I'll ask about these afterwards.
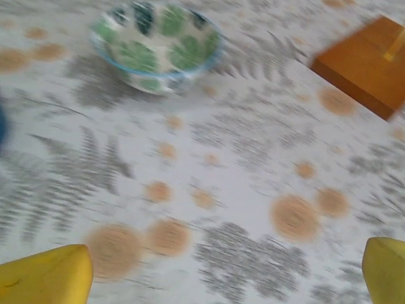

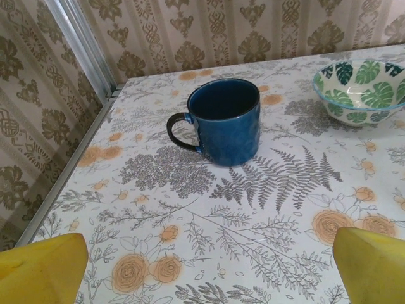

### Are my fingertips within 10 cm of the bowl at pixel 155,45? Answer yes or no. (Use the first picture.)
No.

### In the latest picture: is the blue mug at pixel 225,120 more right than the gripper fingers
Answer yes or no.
Yes.

